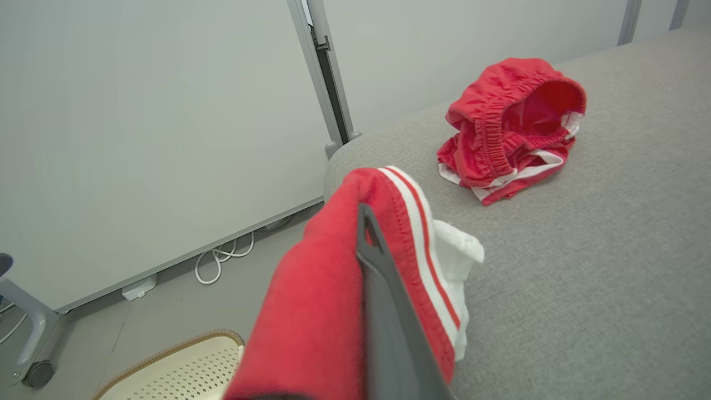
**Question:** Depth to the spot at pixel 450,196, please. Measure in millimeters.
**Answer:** 293

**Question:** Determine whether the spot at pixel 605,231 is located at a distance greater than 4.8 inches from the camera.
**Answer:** Yes

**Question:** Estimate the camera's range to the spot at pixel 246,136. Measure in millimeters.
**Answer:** 687

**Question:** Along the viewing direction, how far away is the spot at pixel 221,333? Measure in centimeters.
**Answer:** 46.4

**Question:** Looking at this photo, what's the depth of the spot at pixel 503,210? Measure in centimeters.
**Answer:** 25.7

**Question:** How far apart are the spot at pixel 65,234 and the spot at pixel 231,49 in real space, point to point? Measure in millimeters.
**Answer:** 620

